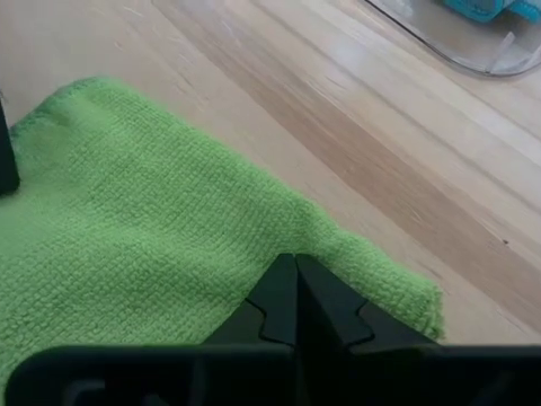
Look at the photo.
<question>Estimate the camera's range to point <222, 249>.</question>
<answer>12.6 centimeters</answer>
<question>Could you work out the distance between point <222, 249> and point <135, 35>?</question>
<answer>13.6 centimeters</answer>
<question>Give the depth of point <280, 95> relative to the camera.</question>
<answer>17.2 centimeters</answer>
